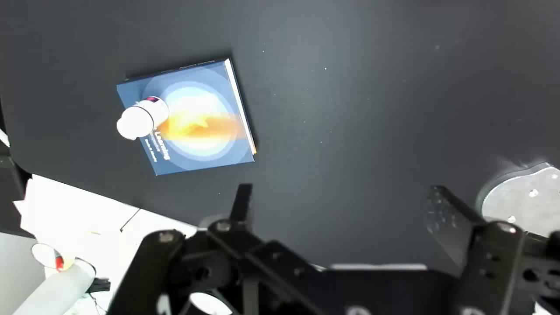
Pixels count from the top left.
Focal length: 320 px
The bottle less wide than 3 cm?

no

Tell me how long the bottle is, end to end.

Around 10.5 cm, longest side.

